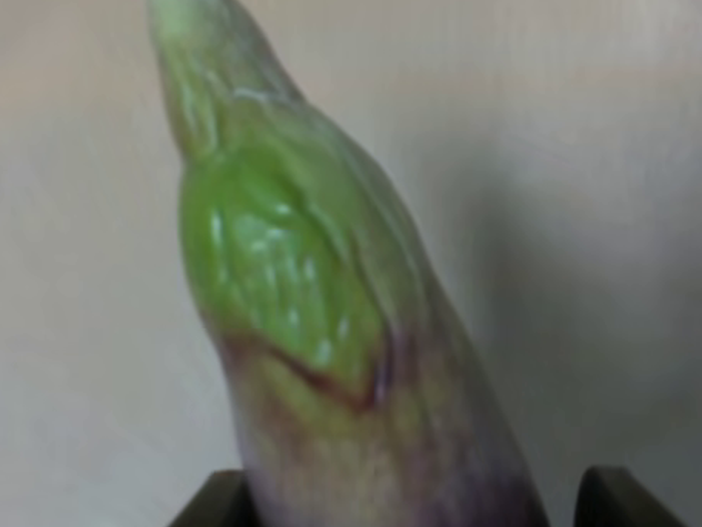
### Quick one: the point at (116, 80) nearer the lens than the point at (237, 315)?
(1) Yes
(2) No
(2)

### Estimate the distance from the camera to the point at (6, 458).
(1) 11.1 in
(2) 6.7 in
(2)

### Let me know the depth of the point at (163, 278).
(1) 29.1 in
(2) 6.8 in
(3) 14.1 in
(2)

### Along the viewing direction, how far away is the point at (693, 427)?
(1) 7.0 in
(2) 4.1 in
(1)

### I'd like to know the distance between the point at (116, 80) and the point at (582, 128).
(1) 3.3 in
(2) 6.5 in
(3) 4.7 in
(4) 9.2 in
(1)

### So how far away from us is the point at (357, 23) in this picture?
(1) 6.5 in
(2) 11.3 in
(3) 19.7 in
(1)

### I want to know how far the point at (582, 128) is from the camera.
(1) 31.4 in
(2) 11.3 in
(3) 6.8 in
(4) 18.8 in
(3)

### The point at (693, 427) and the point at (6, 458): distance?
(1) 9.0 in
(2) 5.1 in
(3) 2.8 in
(2)

